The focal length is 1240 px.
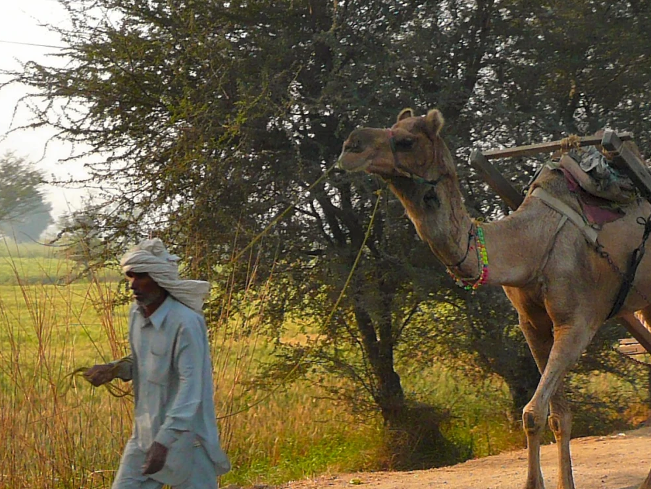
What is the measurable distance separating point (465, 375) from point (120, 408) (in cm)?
676

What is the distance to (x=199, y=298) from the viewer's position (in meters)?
6.41

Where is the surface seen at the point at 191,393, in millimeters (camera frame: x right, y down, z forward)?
(-649, 725, 6107)

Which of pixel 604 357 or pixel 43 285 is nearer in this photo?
pixel 43 285

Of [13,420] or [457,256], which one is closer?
[457,256]

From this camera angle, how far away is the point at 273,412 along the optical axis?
15593mm

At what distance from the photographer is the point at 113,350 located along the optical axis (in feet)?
34.5

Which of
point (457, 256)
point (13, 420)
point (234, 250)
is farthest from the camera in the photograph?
point (234, 250)

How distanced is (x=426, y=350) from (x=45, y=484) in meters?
7.10

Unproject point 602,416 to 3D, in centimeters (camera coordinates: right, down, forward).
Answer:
(370, 230, 1637)

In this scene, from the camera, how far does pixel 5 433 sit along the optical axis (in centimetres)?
959

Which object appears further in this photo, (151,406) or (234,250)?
(234,250)

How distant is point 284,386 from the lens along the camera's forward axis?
15820 mm

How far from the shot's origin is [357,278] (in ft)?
49.3

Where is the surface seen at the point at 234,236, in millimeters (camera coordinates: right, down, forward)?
(-1065, -88, 14629)

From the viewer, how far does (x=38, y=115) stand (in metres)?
15.2

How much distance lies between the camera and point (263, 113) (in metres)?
14.4

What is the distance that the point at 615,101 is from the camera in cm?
1624

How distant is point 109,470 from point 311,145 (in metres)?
6.15

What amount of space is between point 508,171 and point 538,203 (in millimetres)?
6742

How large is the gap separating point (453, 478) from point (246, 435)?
3078 mm

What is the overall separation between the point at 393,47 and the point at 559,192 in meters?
6.81

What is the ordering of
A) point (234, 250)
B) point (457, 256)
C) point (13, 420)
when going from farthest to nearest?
point (234, 250) → point (13, 420) → point (457, 256)
